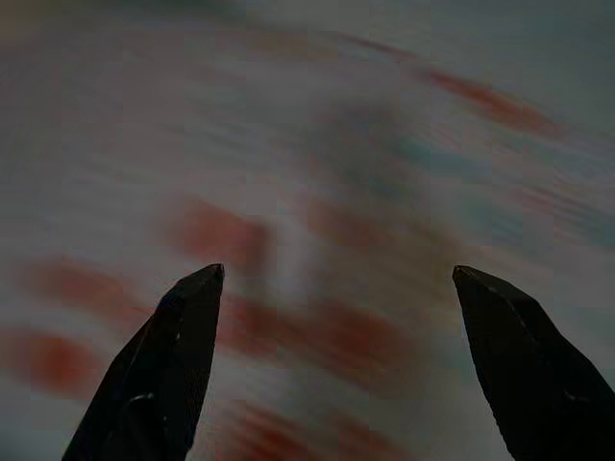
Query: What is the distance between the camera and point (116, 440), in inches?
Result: It's roughly 2.4 inches from the lens.
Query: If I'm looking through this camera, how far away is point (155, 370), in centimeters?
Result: The depth is 7.1 centimeters.
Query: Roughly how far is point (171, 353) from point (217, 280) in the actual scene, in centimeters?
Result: ~2.8 centimeters
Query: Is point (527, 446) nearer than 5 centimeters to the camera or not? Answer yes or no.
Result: No.
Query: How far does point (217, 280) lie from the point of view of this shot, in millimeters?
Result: Point (217, 280) sits about 101 millimeters away.
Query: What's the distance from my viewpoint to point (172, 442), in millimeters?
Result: It's about 69 millimeters away.
